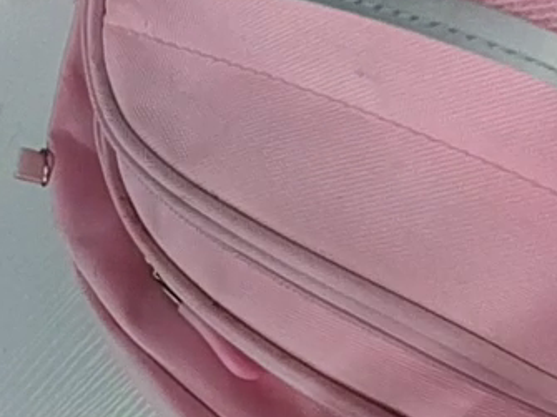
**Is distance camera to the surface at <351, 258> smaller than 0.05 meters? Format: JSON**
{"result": false}

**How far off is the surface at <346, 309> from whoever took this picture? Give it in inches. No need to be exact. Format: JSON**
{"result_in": 5}

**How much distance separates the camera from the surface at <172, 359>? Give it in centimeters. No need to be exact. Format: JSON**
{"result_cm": 16}

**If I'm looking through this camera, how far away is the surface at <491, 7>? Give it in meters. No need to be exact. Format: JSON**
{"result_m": 0.10}

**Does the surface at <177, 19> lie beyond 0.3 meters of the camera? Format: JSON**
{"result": false}

